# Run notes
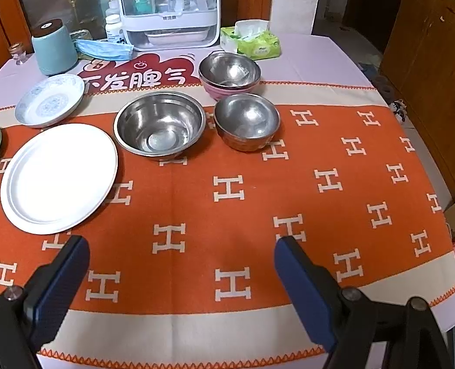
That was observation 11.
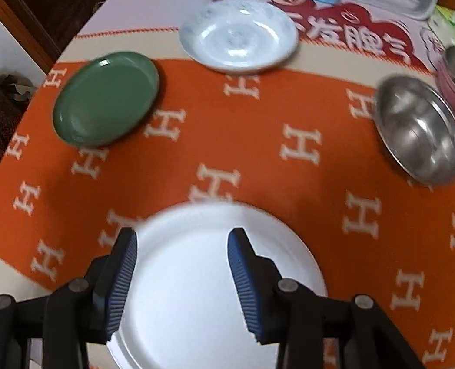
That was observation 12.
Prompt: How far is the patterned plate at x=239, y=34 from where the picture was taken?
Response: 14.6 inches

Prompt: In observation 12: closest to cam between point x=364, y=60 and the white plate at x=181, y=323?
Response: the white plate at x=181, y=323

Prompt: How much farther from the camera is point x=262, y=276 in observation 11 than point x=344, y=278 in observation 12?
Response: 3.4 inches

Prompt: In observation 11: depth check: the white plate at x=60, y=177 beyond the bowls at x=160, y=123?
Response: no

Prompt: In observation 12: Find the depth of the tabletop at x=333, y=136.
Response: 12.2 inches

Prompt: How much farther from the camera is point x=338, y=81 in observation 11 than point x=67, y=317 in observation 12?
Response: 21.6 inches

